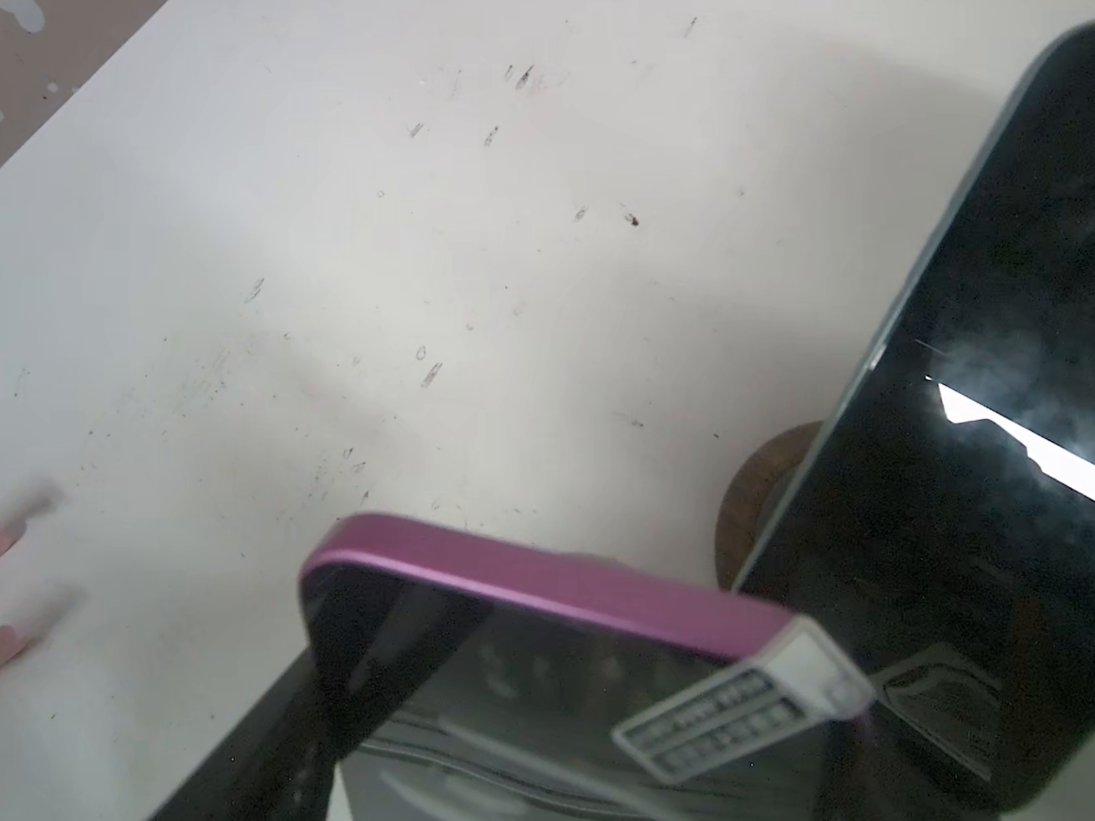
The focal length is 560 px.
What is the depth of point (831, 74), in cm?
27.1
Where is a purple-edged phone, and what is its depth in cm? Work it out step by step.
Position in the image: (561, 703)
Edges: (320, 683), (864, 683)
Span in the image = 864 - 320 = 544 px
Actual span: about 7.0 cm
Distance from the camera = focal length * actual span / span in the image = 560 * 7.0 / 544 = 7.2 cm
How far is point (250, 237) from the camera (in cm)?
27.6
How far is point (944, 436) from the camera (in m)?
0.120
